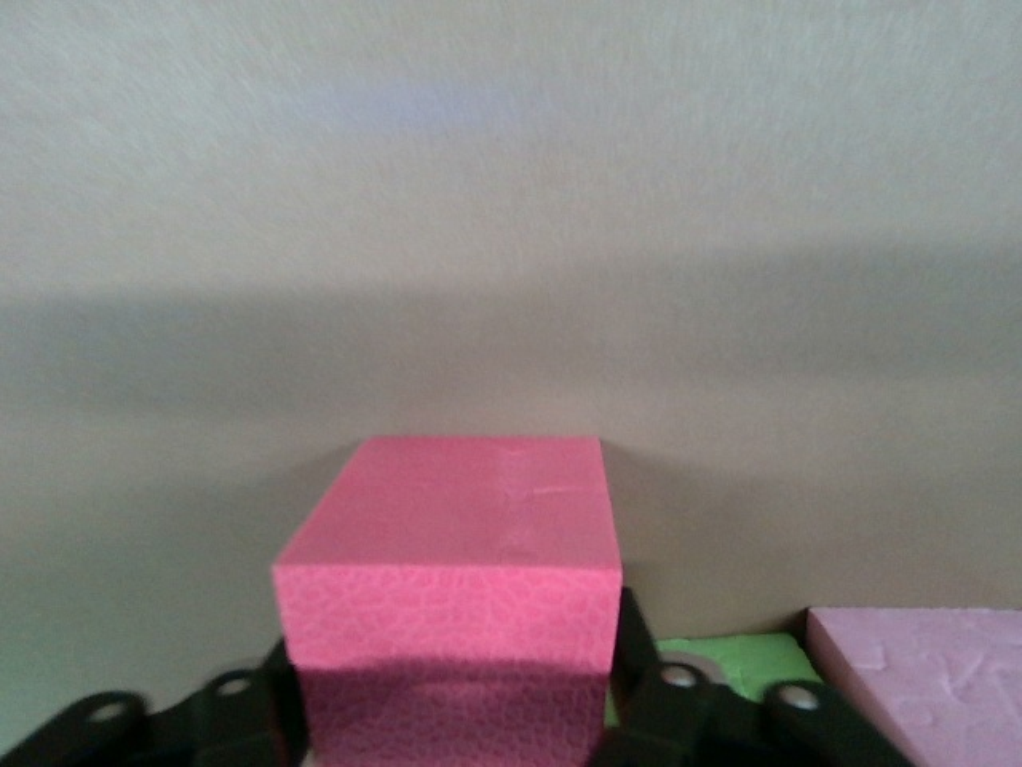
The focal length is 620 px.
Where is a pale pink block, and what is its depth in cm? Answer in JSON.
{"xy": [449, 582], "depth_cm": 10.2}
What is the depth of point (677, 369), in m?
0.154
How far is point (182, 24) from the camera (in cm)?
13.6
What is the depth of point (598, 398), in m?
0.157
